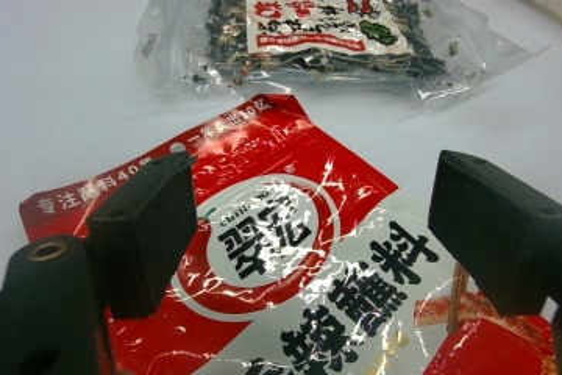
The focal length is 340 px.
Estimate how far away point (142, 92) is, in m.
0.214
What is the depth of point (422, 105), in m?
0.238
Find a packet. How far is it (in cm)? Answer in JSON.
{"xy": [242, 47], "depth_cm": 23.1}
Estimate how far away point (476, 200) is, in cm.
8.8
